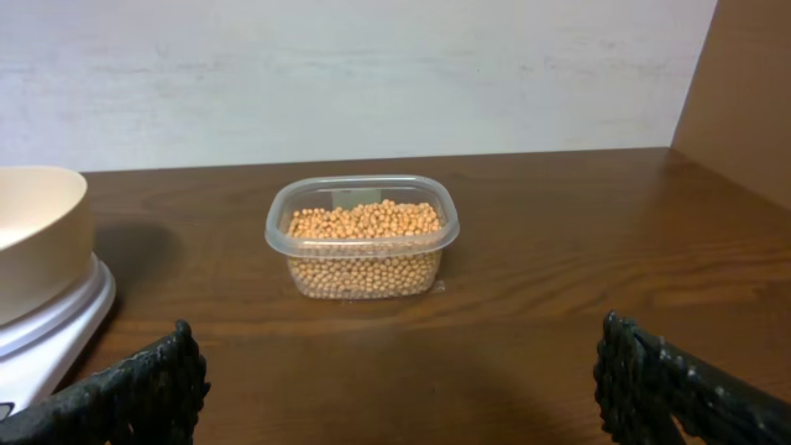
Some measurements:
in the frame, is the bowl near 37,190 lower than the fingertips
no
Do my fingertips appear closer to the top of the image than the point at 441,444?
yes
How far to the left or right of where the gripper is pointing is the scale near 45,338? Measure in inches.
left: 9.7 in
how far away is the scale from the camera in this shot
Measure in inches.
~11.1 in
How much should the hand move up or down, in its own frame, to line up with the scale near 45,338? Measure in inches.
down: 4.8 in
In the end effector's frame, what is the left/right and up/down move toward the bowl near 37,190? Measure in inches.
left: 11.9 in; down: 1.8 in
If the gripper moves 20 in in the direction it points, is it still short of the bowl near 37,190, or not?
no
